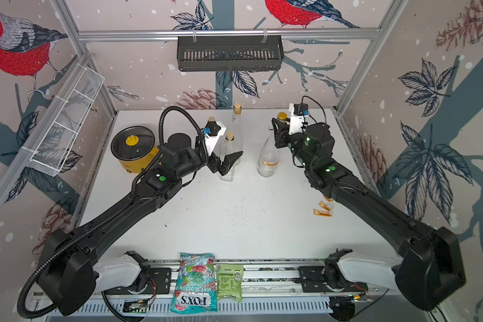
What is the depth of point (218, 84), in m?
1.169
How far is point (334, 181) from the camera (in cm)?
56.2
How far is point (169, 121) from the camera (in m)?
0.542
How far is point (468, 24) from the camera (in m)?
0.594
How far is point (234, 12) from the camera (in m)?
0.912
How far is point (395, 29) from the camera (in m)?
0.894
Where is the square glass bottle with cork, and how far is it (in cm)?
(212, 123), 60.8 cm
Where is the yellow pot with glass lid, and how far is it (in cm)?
(134, 148), 92.4 cm
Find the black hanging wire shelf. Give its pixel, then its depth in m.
(193, 55), 0.949 m
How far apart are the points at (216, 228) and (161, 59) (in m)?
0.726
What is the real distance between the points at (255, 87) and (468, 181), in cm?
80.7
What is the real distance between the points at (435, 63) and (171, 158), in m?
0.805
